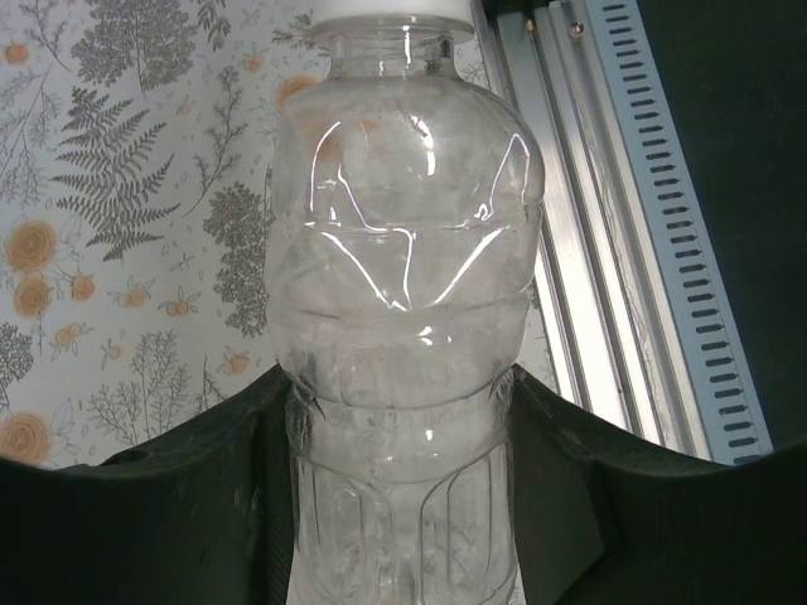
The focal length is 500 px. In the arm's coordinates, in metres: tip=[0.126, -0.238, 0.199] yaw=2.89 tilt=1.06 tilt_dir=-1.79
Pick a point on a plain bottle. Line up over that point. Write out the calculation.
Plain bottle: pixel (404, 252)
Spot straight below the gripper: (402, 365)
Offset right in the picture ≈ 0.005 m
Offset up in the picture ≈ 0.015 m
Picture right, in the arm's axes = (cos(yaw), sin(yaw)) = (cos(2.89), sin(2.89)) = (-0.969, 0.249)
Picture up, in the arm's axes = (-sin(yaw), cos(yaw)) = (-0.249, -0.969)
Move = offset right × picture right + offset up × picture up = 0.005 × (-0.969, 0.249) + 0.015 × (-0.249, -0.969) = (-0.009, -0.013) m
New position = tip + move = (0.126, -0.238) + (-0.009, -0.013) = (0.117, -0.251) m
Length of the move = √((-0.009)² + (-0.013)²) = 0.016 m
Lined up before the move (within 0.02 m)? 0.016 < 0.02, so yes
